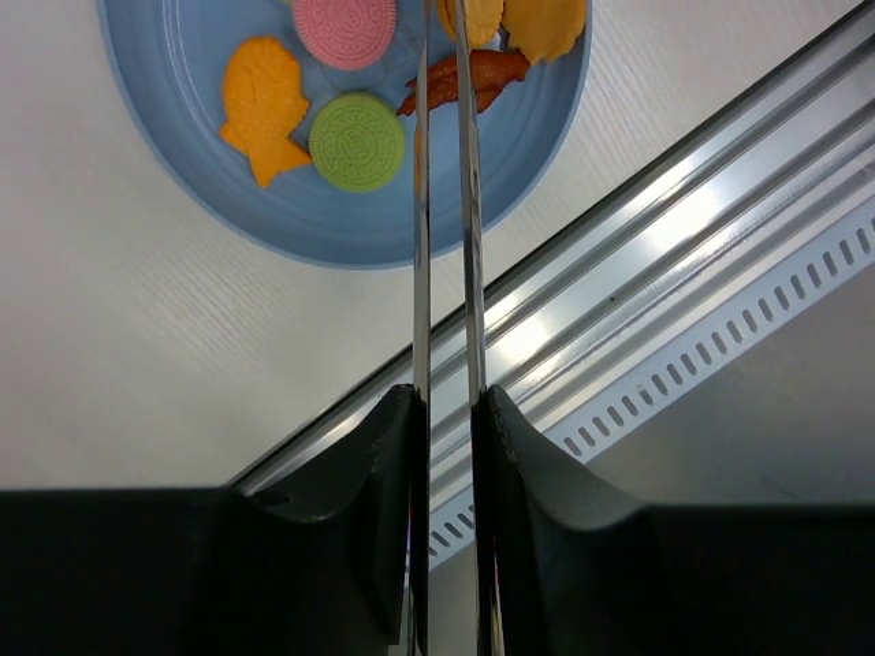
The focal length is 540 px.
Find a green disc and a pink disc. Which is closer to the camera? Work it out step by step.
Green disc: pixel (357, 140), depth ≈ 24.9 cm
Pink disc: pixel (345, 28), depth ≈ 22.5 cm
Comparison: 22.5 < 24.9
Closer to the camera: pink disc
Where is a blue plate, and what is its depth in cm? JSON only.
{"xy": [342, 226], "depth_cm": 26.7}
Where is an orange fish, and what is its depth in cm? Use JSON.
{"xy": [263, 103], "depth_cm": 23.4}
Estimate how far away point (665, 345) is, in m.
0.323
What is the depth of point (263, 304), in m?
0.287
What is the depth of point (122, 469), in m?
0.316
